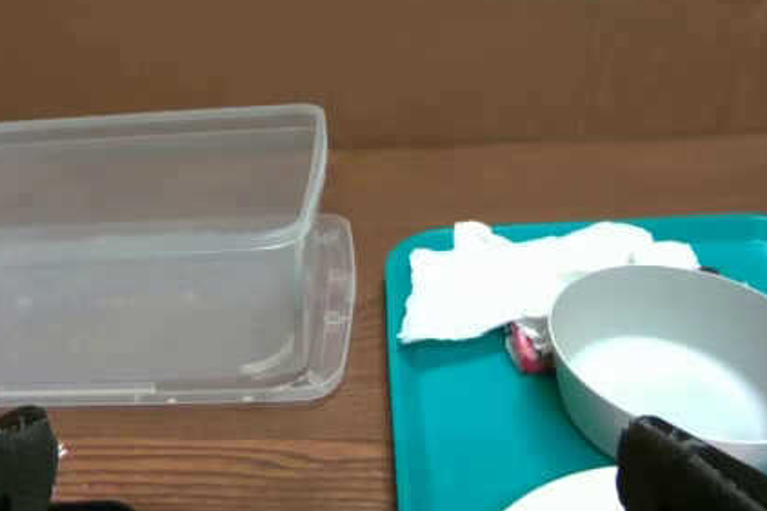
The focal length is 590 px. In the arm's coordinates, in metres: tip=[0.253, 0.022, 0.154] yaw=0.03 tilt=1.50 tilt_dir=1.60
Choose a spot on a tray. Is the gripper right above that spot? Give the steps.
Tray: at (489, 440)
Going straight down, the gripper lands: below the image
Gap right in the image ≈ 0.064 m
Gap up in the image ≈ 0.132 m
Image right, in the arm's axes = (cos(yaw), sin(yaw)) = (cos(0.03), sin(0.03)) = (1.000, 0.030)
Image up, in the arm's axes = (-sin(yaw), cos(yaw)) = (-0.030, 1.000)
Move = gap right × image right + gap up × image up = 0.064 × (1.000, 0.030) + 0.132 × (-0.030, 1.000) = (0.060, 0.134) m
New position = tip + move = (0.253, 0.022) + (0.060, 0.134) = (0.313, 0.156) m
Length of the move = √(0.060² + 0.134²) = 0.147 m
Lined up (within 0.02 m)? 0.147 ≥ 0.02, so no
